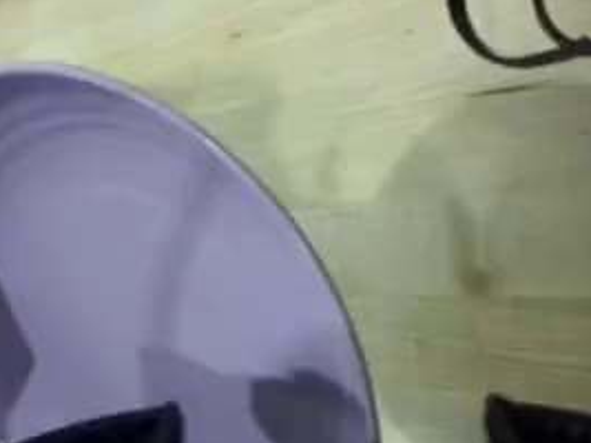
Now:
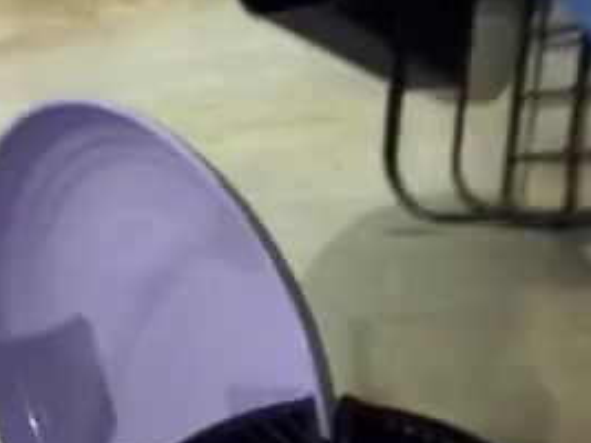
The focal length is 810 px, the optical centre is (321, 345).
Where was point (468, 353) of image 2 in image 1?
[580, 216]
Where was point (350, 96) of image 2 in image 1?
out of view
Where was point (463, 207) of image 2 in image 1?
[556, 48]
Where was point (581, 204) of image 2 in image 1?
out of view
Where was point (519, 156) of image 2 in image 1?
out of view
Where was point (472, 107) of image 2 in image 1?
out of view
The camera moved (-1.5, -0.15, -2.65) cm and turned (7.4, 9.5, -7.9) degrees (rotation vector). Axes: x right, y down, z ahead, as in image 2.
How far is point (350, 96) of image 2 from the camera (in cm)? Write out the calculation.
In image 1: out of view, so can't triangulate
Depth by eye ≈ 43.0 cm
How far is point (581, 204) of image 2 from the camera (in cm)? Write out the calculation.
In image 1: out of view, so can't triangulate
Depth by eye ≈ 36.1 cm
